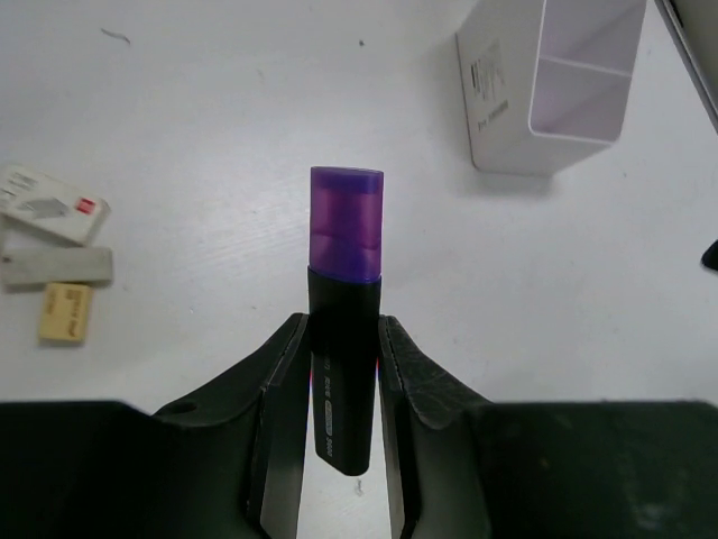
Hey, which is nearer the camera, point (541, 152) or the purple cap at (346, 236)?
the purple cap at (346, 236)
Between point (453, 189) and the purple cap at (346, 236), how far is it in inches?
10.4 inches
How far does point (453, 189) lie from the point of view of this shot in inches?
14.6 inches
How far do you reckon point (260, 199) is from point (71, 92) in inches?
5.4 inches
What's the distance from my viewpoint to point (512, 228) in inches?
15.2 inches
